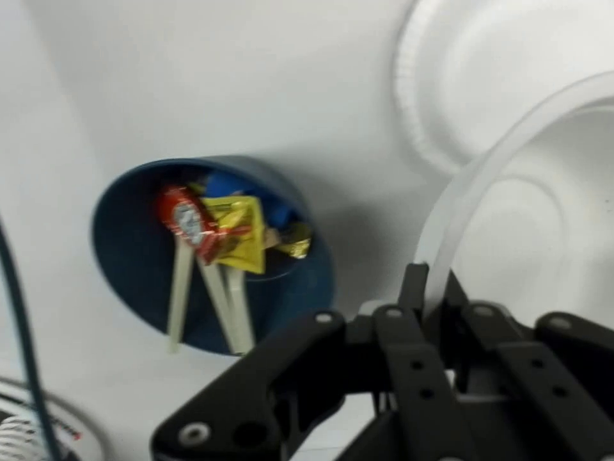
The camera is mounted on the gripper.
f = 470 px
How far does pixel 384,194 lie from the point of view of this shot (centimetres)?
The depth is 34.6 centimetres.
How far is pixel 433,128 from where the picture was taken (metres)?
The depth is 0.298 metres.
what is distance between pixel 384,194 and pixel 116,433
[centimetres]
54.2 centimetres
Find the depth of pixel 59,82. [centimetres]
About 35.1 centimetres from the camera.
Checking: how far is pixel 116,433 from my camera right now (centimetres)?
I'd estimate 66.3 centimetres.
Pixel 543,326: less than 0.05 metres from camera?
No
